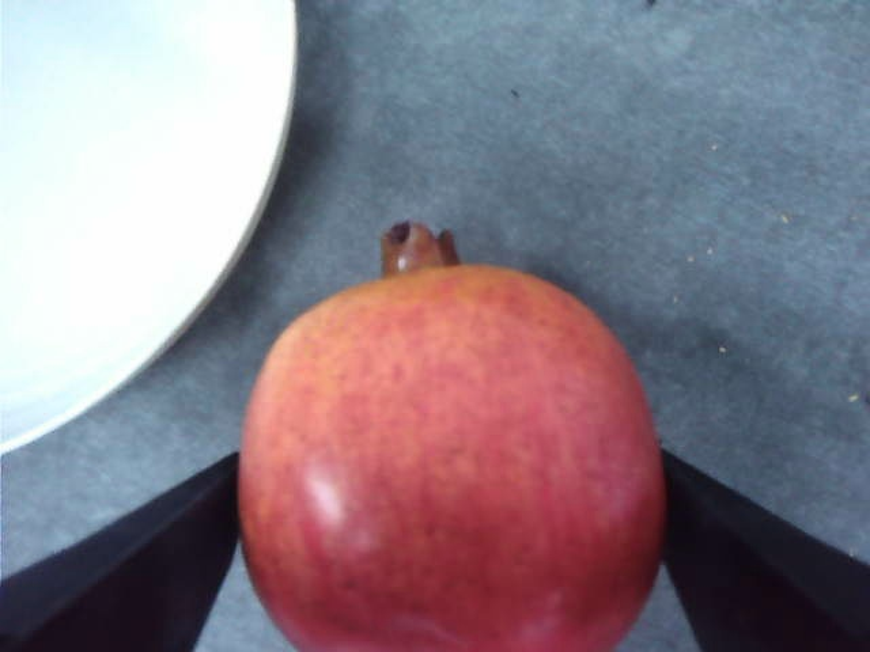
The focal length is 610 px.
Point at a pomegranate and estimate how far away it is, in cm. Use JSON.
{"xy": [451, 481], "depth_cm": 7.9}
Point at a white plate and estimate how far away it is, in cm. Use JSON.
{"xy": [146, 109], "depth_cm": 16.8}
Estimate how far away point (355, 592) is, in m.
0.080
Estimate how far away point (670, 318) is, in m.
0.150
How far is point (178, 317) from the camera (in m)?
0.140
